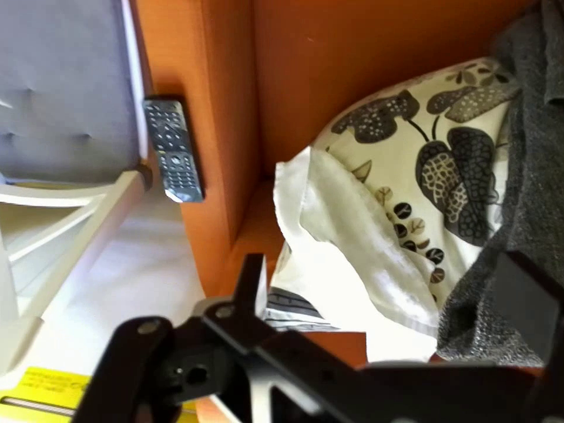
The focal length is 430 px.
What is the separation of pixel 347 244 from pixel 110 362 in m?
0.40

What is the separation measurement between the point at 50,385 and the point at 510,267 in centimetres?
75.6

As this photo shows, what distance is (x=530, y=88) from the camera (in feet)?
1.46

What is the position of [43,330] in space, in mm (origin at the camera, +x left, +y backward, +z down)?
(355, -660, 178)

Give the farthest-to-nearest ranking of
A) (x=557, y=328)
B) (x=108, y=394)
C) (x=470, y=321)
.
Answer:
(x=470, y=321) > (x=557, y=328) > (x=108, y=394)

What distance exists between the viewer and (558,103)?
41.3 cm

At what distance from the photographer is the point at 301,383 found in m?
0.08

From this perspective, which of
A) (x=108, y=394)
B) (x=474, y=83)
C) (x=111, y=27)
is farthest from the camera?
(x=111, y=27)

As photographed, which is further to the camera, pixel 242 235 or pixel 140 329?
pixel 242 235

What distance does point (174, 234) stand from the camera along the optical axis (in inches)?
38.06

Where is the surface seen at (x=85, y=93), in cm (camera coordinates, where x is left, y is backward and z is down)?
(36.2, -81.6, -21.9)

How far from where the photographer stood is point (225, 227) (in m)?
0.70

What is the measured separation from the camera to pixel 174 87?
0.57m

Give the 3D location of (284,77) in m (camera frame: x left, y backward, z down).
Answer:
(-0.005, -0.734, -0.228)

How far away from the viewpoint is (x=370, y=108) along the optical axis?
24.12 inches

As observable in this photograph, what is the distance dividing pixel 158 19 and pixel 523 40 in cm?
44.0

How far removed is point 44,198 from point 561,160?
34.98 inches

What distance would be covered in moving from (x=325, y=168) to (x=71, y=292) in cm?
47.5

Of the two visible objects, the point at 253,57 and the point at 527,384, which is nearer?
the point at 527,384

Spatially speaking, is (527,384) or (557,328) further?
(557,328)

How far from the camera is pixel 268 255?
0.69 metres

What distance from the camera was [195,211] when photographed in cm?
69.6

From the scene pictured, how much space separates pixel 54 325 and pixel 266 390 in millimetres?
711
